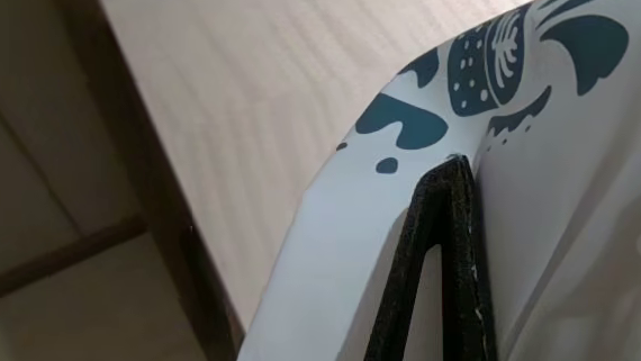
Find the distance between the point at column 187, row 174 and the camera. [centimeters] ~31.5 centimeters.
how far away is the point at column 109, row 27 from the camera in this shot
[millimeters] ~343 millimeters.
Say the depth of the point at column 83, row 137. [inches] ~32.5 inches.
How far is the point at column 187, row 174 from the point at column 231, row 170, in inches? ~0.7 inches.
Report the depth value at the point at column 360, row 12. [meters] ~0.355 meters.
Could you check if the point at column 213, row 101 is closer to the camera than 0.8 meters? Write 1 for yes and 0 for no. 1
